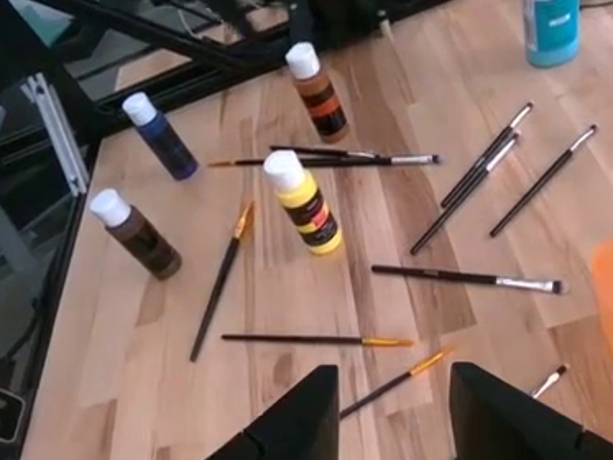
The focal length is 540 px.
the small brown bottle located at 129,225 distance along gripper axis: 36 centimetres
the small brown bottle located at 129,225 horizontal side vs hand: left
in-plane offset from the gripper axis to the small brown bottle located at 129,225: left: 21 centimetres, down: 5 centimetres
